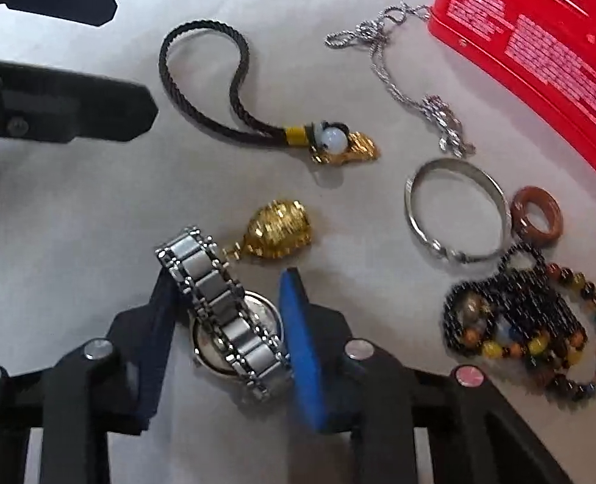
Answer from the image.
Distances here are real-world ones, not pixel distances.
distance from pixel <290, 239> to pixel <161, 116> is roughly 0.08 m
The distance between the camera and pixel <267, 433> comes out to 0.10 m.
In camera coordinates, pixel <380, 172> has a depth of 0.15 m.
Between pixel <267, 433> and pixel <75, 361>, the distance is 0.06 m.
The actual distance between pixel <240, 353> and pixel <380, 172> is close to 0.09 m.
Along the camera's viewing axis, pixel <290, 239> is 0.13 m out.
